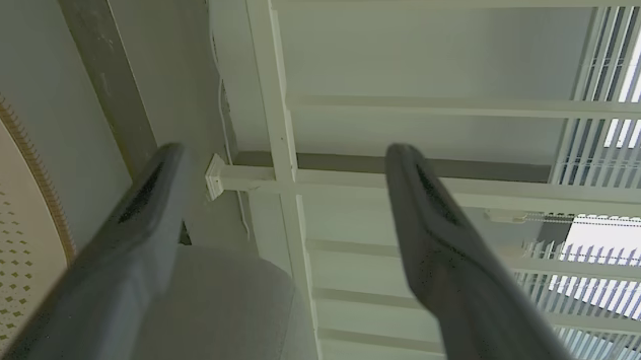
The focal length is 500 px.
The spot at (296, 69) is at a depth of 112.0cm.
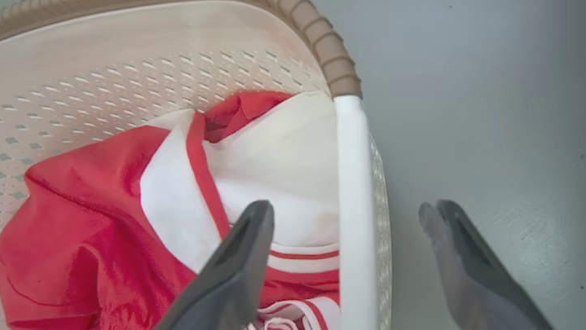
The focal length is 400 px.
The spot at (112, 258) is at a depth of 19.2cm.
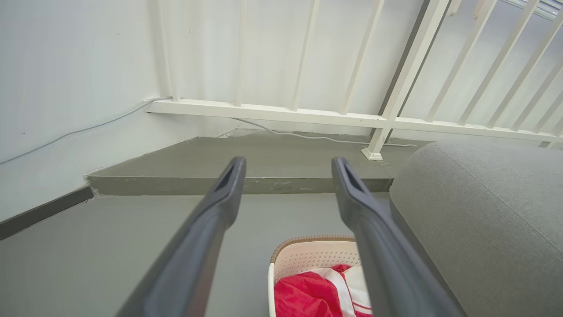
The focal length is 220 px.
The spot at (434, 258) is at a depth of 50.8cm.
